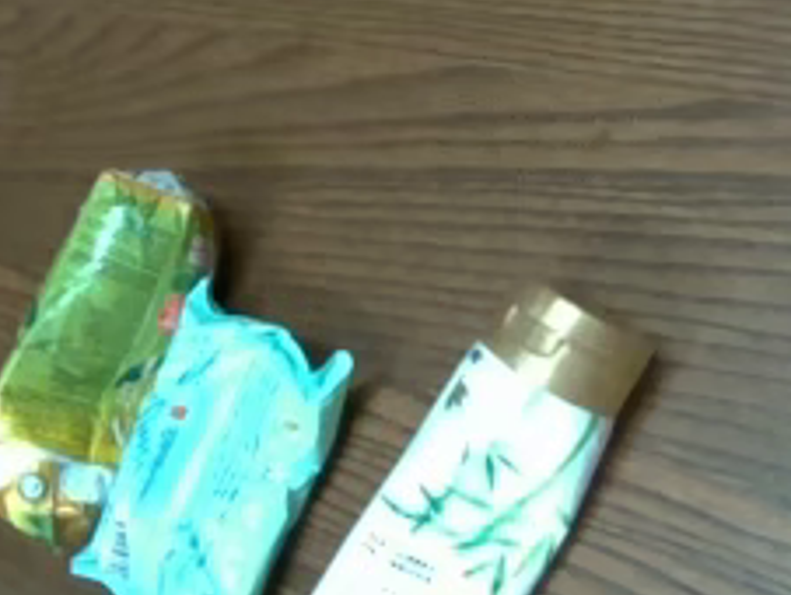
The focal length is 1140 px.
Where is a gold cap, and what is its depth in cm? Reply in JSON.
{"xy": [582, 358], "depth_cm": 33.4}
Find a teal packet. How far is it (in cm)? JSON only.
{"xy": [232, 439], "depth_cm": 40.8}
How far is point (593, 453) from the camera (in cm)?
34.4
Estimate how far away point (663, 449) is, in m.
0.358
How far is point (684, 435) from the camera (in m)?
0.356
